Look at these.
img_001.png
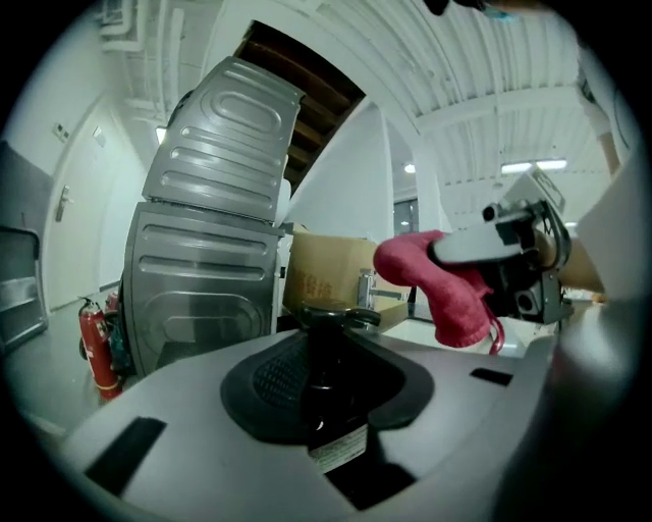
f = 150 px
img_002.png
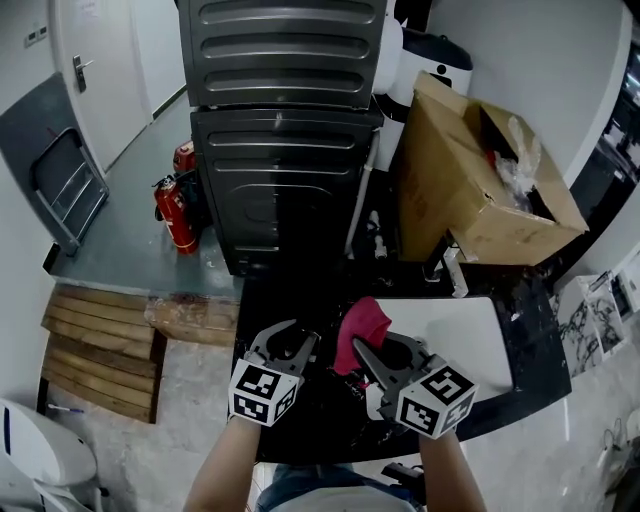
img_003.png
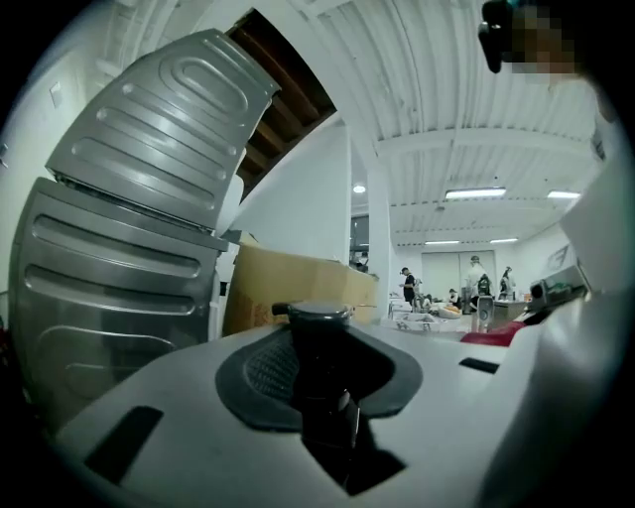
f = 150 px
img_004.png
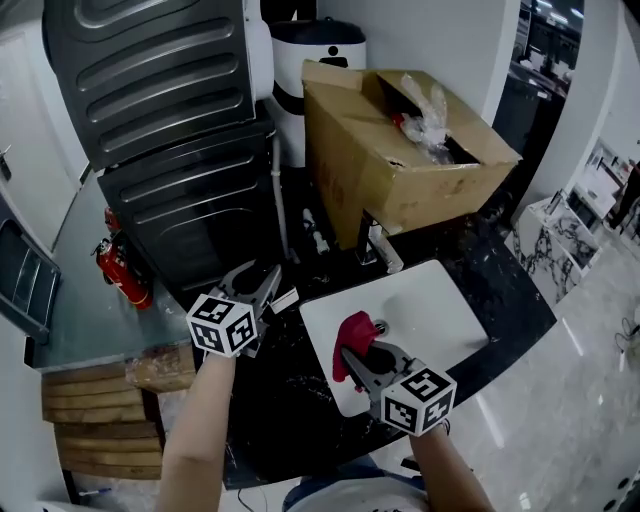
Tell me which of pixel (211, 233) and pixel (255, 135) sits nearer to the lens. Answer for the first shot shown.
pixel (211, 233)

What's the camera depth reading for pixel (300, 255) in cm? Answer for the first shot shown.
77.5 cm

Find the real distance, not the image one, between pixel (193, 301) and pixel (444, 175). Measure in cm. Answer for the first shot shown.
374.3 cm

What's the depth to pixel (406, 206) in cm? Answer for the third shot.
308.1 cm

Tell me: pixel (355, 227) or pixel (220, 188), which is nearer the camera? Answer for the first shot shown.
pixel (220, 188)

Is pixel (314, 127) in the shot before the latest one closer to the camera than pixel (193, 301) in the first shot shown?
no

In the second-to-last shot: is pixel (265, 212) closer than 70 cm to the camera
no

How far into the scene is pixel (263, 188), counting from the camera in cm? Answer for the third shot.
172.2 cm

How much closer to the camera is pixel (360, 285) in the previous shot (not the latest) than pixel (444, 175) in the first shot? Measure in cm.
181.0 cm

